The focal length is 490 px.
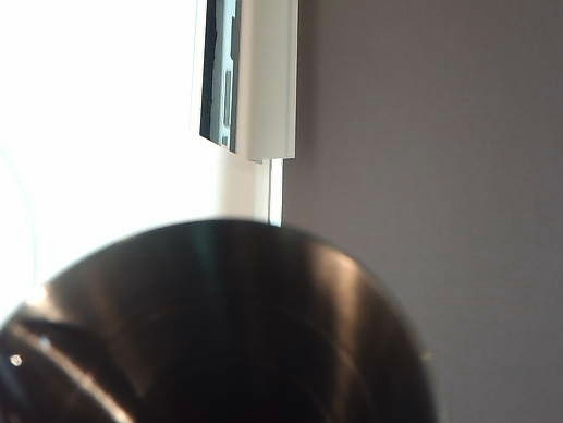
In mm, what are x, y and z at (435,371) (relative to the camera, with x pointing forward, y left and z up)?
(456, -142, -148)

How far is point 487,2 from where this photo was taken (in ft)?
1.601

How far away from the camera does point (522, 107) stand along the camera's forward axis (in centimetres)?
45.7

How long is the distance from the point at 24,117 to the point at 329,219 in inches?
12.28

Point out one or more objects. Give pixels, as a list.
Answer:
- jigger (221, 362)

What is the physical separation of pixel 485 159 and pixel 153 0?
13.10 inches

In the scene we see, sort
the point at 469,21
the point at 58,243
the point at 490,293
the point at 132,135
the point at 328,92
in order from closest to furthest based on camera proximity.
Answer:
the point at 58,243 → the point at 132,135 → the point at 490,293 → the point at 469,21 → the point at 328,92

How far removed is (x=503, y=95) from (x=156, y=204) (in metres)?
0.337

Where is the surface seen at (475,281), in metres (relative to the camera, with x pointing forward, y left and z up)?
(0.452, -0.179, -0.065)

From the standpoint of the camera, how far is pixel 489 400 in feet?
1.410

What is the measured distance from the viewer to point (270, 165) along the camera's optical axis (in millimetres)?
592

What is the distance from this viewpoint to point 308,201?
55.2cm

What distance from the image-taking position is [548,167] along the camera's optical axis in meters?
0.438

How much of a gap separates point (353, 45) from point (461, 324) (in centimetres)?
32.0

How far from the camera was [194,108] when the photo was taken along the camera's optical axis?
471mm

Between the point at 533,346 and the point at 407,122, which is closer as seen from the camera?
the point at 533,346

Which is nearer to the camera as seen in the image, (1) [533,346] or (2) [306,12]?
(1) [533,346]

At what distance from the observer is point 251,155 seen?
1.811 ft
